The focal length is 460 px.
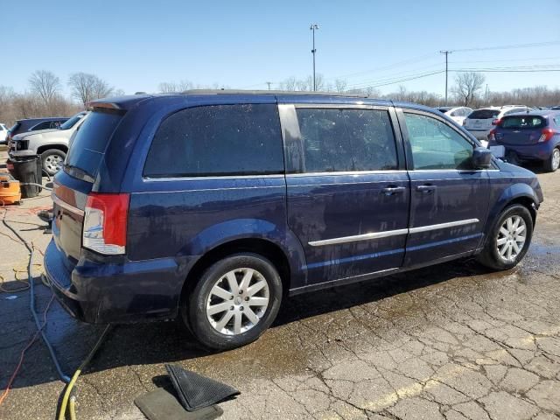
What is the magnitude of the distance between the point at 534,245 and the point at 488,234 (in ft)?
6.15

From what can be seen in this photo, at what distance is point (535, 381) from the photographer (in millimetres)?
3021

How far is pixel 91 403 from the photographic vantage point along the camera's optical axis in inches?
109

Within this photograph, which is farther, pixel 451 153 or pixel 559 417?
pixel 451 153

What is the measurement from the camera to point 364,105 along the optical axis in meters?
4.00

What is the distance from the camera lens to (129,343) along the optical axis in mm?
3527

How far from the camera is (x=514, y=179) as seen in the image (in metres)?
4.96

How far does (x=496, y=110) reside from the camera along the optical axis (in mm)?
19406

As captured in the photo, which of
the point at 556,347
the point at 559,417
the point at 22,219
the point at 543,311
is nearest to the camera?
the point at 559,417

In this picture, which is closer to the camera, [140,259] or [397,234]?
[140,259]

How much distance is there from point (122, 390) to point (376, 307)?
90.6 inches

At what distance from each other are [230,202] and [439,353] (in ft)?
6.25

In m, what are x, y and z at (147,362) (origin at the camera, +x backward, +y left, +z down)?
(-3.26, 0.94, 1.09)

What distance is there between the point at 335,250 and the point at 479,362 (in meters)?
1.31

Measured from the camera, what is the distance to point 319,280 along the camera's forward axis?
373 centimetres

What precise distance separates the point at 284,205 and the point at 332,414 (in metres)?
1.45

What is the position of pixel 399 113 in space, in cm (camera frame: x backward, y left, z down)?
(-418, -109, -88)

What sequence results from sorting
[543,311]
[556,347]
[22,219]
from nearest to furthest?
[556,347]
[543,311]
[22,219]

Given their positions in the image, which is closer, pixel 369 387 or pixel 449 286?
pixel 369 387

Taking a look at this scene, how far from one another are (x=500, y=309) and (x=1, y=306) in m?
4.58

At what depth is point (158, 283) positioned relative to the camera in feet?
9.87

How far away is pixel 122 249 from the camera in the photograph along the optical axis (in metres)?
2.88

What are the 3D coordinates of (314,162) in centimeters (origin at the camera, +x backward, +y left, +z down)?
(-361, -27, -38)
